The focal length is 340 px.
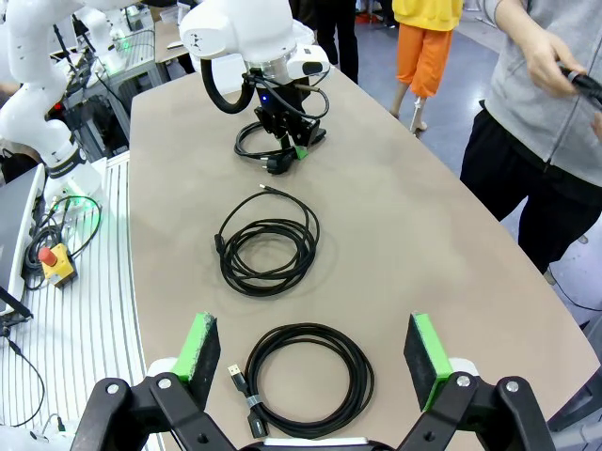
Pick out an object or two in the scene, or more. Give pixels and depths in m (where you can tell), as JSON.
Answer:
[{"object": "desk", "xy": [423, 216], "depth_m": 0.539}, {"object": "power cable", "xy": [250, 146]}, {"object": "USB cable", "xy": [363, 375]}]

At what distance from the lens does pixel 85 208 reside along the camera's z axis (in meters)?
0.848

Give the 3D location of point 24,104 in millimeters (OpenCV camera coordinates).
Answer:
(-668, -309, 577)

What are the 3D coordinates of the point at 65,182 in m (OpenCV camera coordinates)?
(-0.676, -0.144, 0.797)

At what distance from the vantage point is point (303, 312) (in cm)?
45.9

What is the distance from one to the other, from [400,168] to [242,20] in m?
0.380

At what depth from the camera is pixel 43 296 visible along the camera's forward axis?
2.255 feet

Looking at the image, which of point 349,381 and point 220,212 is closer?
point 349,381

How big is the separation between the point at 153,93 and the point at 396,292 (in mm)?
928

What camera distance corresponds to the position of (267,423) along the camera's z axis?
0.367 metres

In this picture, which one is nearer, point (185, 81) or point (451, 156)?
point (185, 81)

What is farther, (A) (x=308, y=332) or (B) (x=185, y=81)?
(B) (x=185, y=81)

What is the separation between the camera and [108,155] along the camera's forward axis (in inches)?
82.36

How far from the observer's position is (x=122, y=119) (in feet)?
5.799

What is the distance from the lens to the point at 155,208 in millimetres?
615

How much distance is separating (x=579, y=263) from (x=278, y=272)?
169.7cm

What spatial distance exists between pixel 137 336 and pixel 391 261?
19.97 inches

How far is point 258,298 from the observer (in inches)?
18.85
